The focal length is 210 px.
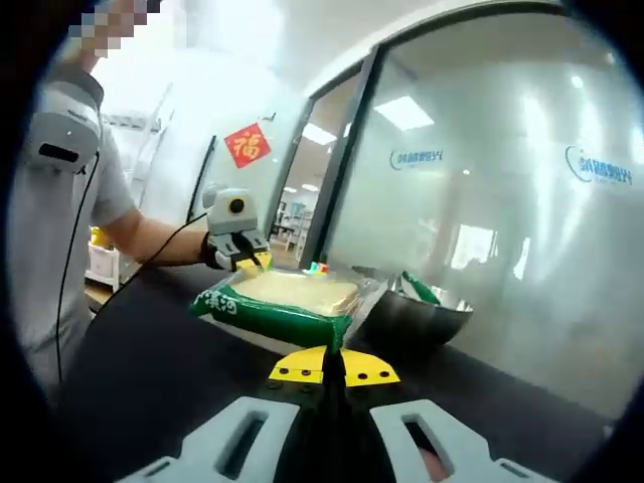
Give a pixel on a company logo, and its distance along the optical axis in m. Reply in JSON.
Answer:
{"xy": [415, 158], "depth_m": 0.679}

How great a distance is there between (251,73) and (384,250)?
210.2 cm

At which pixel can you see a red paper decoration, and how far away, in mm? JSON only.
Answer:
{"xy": [247, 144], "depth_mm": 1618}

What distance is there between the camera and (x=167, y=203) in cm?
145.8

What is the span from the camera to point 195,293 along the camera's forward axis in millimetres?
352

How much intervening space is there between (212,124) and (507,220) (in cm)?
212.4

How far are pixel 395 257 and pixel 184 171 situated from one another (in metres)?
1.834

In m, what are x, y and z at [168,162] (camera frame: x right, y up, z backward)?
(-1.470, 0.763, -1.390)

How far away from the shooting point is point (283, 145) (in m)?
1.749

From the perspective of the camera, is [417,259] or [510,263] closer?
[510,263]

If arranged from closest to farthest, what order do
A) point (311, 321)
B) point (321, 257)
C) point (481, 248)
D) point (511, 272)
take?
point (311, 321) < point (511, 272) < point (481, 248) < point (321, 257)

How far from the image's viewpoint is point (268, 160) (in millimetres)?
1722

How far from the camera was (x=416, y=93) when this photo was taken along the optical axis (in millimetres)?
702

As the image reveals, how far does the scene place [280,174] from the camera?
1788 millimetres

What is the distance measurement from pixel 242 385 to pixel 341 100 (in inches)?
70.46

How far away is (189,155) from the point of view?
1.450m

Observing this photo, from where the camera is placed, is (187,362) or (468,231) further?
(468,231)

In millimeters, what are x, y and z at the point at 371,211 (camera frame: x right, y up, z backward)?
(159, 139, -823)

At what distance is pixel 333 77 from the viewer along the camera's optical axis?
4.563 feet
